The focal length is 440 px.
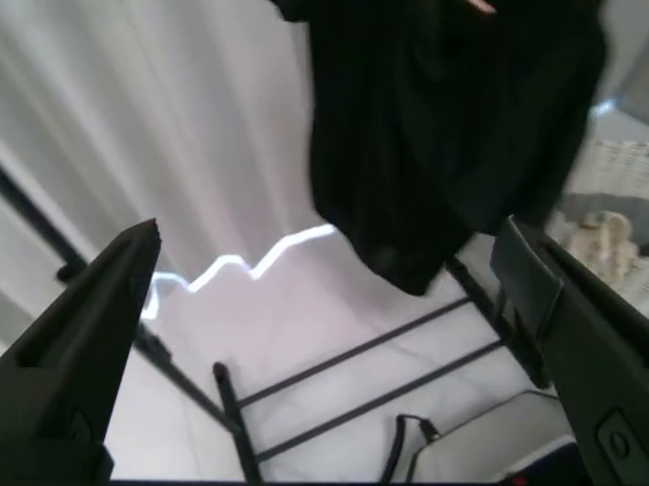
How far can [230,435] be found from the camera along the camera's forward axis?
1.02 meters

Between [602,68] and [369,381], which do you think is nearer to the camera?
[602,68]

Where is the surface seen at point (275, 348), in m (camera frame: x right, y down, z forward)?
(-0.133, 0.281, 1.147)

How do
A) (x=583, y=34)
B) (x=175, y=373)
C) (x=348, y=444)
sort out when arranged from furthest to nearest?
(x=348, y=444), (x=175, y=373), (x=583, y=34)

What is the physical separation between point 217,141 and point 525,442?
35.45 inches

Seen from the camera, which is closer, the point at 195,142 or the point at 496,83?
the point at 496,83

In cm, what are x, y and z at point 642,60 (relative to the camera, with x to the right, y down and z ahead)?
(102.9, -59.6, 150.2)

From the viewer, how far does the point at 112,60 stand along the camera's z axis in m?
0.83

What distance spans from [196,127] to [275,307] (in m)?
0.52

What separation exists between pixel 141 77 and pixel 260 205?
506 mm

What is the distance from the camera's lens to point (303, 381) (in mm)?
1092

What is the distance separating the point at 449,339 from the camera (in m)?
1.13

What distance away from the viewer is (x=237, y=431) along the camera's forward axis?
970mm

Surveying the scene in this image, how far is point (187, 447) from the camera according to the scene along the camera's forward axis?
3.306 ft

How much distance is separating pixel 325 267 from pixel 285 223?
0.635 ft

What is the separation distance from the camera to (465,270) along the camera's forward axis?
4.002 feet

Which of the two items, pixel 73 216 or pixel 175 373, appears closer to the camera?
pixel 175 373

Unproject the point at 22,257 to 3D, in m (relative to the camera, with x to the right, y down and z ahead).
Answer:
(-0.765, 0.036, 1.046)

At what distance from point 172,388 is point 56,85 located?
75.2 centimetres

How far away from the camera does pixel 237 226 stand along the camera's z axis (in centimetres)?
129.6

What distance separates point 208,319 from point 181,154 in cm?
45.8

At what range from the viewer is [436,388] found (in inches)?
41.68

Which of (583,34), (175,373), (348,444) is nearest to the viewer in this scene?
(583,34)
